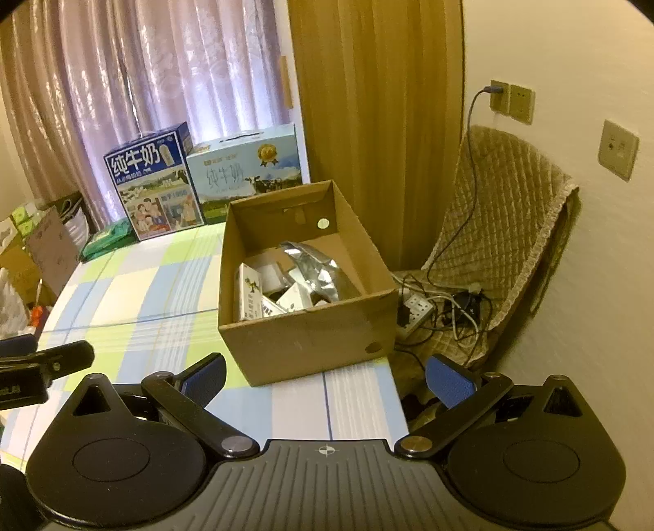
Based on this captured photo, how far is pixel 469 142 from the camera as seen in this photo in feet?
2.40

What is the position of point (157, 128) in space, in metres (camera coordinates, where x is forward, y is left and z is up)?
(1.339, 0.924, 0.842)

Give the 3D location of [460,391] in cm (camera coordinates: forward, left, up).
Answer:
(9.3, -4.6, -3.7)

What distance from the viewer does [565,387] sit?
6.6 centimetres

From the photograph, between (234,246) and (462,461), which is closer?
(462,461)

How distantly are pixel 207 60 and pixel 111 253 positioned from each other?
44.46 inches

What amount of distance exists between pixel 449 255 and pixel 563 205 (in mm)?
493

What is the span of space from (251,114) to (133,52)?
792 mm

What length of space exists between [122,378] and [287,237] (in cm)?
43.8

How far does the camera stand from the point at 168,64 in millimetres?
1138

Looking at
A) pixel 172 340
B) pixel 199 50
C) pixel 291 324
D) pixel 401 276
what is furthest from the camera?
pixel 199 50

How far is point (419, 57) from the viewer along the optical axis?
66.7 cm

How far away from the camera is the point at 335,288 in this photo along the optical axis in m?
0.43

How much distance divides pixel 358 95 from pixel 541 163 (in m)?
0.51

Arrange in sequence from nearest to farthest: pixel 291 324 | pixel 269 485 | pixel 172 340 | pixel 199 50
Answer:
1. pixel 269 485
2. pixel 291 324
3. pixel 172 340
4. pixel 199 50

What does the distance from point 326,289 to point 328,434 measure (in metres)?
0.21

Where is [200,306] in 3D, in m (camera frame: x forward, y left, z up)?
(0.553, 0.242, -0.047)

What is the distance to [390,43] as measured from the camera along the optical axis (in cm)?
63.4

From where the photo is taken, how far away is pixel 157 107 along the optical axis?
4.145 feet

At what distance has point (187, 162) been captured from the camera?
655 millimetres

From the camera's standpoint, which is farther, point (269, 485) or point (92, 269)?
point (92, 269)

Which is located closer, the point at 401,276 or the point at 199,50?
the point at 401,276

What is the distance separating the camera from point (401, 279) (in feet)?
3.27
